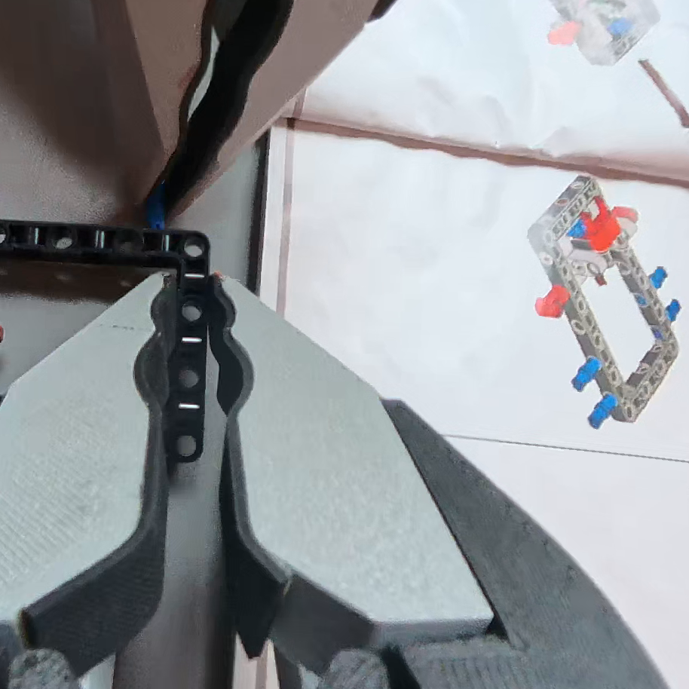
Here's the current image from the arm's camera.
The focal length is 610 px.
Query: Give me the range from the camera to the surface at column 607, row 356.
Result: The surface at column 607, row 356 sits about 18.9 cm away.
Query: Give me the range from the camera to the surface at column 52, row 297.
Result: The surface at column 52, row 297 sits about 14.2 cm away.
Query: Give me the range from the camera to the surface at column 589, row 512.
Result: The surface at column 589, row 512 sits about 17.5 cm away.
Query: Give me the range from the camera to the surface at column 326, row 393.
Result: The surface at column 326, row 393 sits about 9.9 cm away.
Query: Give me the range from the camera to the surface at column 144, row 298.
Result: The surface at column 144, row 298 sits about 11.5 cm away.
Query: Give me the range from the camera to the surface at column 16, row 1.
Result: The surface at column 16, row 1 sits about 15.7 cm away.
